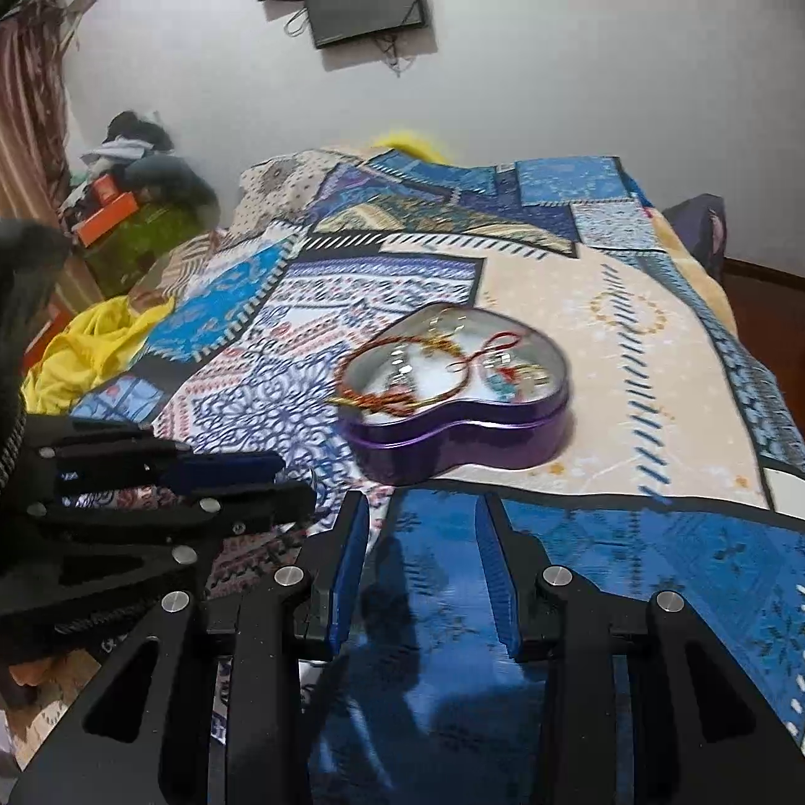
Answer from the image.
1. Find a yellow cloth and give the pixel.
(88, 352)
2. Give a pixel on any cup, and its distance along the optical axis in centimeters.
Cup not visible
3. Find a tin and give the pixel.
(460, 434)
